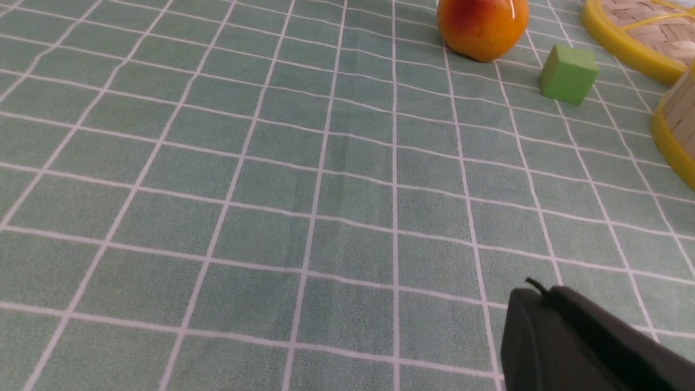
Prompt: Going by depth from the camera, is the spot at pixel (96,44) the nearer one relative to the spot at pixel (359,371)?
Response: no

Prompt: What distance separates the spot at pixel (304,203) from the camera? Roughly is fine.
Response: 280 mm

Prompt: Pick the nearer of the spot at pixel (48,357) and the spot at pixel (259,125).
Response: the spot at pixel (48,357)

Prompt: Would you say the spot at pixel (249,29) is behind the spot at pixel (477,188), depth-wise, from the camera's view?
Response: yes

